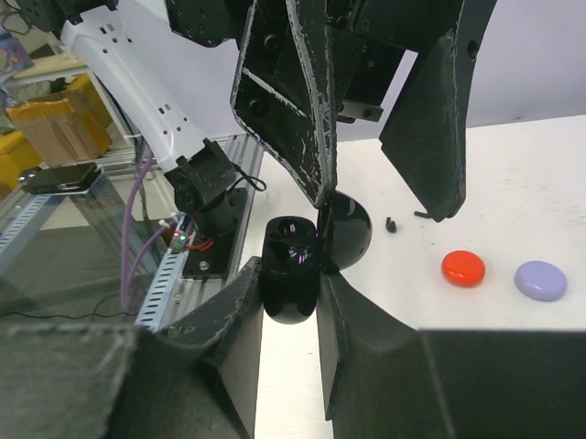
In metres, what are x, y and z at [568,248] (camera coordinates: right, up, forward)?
(0.342, -0.033, 0.440)

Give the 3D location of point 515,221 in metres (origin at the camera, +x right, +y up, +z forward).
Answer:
(0.304, 0.000, 0.487)

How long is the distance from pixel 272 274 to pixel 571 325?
40.0 cm

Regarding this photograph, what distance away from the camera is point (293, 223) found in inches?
5.65

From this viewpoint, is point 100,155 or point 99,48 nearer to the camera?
point 99,48

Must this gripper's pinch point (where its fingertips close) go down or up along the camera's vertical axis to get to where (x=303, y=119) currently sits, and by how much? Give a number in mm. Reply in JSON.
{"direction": "up", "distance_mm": 59}

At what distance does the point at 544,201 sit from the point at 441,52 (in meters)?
0.451

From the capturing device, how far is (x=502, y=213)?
1.647 feet

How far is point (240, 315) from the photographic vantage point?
0.086 m

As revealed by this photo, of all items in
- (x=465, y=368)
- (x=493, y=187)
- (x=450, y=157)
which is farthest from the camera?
(x=493, y=187)

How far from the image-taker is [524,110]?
0.733 meters

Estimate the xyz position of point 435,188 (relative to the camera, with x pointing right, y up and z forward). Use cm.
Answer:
(6.4, 1.5, 16.2)

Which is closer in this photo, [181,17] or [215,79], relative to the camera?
[181,17]

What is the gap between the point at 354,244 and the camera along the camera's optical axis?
0.432 feet

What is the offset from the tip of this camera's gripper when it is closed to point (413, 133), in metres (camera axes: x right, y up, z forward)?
(0.061, 0.062, 0.028)

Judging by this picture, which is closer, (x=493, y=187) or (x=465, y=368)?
(x=465, y=368)

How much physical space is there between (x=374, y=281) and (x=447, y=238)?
0.124m

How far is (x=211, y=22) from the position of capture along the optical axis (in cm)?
26.0

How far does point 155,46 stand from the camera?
26.80 inches

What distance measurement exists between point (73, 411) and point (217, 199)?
0.505 metres

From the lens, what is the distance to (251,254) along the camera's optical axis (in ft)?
1.732

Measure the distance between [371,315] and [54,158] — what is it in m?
0.965

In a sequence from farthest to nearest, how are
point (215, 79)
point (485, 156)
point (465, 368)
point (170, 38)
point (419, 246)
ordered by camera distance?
point (215, 79) > point (170, 38) > point (485, 156) > point (419, 246) > point (465, 368)

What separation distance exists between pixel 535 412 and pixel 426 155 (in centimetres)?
15.3

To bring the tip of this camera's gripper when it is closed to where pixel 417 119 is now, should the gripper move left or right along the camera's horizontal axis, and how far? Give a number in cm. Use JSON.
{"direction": "right", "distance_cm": 6.2}

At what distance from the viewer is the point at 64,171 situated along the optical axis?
2.560 ft

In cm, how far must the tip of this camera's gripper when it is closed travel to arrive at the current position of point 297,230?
1.7
